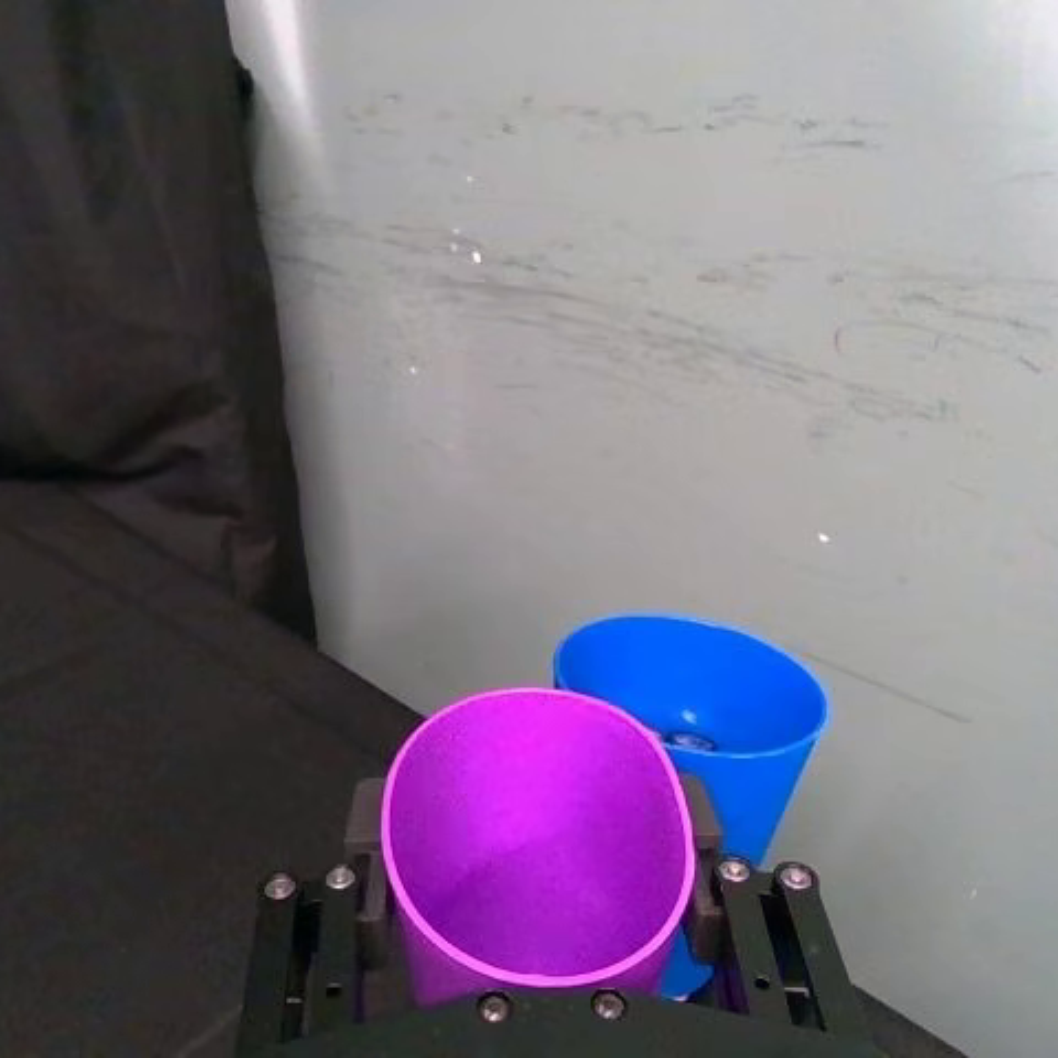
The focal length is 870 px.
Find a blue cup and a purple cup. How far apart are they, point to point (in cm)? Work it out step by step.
Blue cup: pixel (708, 708), depth: about 29.5 cm
Purple cup: pixel (532, 851), depth: about 17.2 cm
Gap across the image: about 6.9 cm
Depth gap = 29.5 - 17.2 = 12.3 cm
Straight-line distance = sqrt(gap across the image^2 + depth gap^2) = sqrt(6.9^2 + 12.3^2) = 14.1 cm
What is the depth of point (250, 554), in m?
0.822
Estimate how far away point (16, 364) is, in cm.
68.4
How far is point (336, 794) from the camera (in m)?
0.419
